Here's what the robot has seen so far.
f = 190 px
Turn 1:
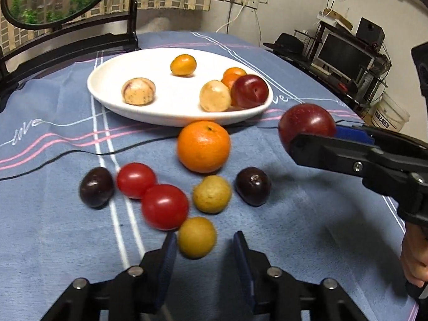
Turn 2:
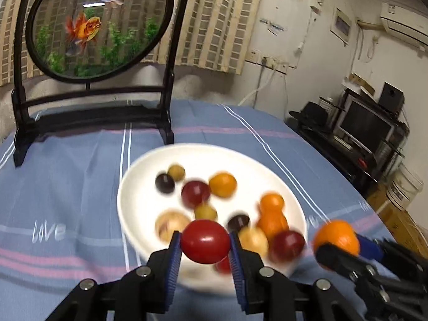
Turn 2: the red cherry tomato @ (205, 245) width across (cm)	2.9
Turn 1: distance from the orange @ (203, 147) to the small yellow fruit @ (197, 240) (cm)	6.9
